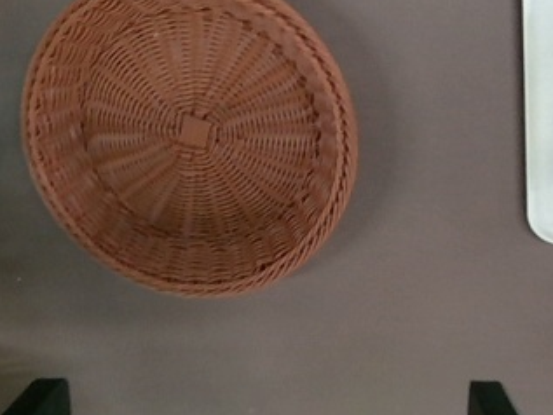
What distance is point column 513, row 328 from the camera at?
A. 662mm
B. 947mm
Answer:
A.
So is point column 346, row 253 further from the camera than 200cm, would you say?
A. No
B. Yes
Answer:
A.
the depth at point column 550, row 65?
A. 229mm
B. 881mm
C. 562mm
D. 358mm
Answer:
C.
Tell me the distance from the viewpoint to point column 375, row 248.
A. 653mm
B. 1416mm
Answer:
A.
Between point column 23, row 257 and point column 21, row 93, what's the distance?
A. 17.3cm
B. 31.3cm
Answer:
A.
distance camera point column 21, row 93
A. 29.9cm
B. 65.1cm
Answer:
B.
